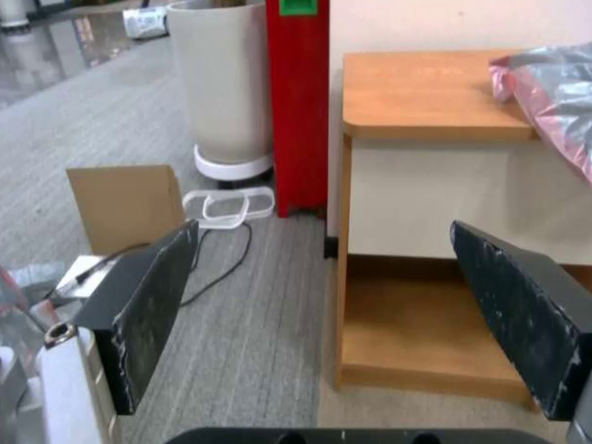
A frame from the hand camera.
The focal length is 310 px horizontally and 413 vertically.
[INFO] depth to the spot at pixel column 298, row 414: 0.6m
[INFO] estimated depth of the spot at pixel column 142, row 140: 1.6m
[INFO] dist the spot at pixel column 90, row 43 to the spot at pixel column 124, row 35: 0.4m
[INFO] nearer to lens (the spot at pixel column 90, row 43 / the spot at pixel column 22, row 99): the spot at pixel column 22, row 99
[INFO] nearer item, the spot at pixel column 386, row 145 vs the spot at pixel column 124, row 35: the spot at pixel column 386, row 145
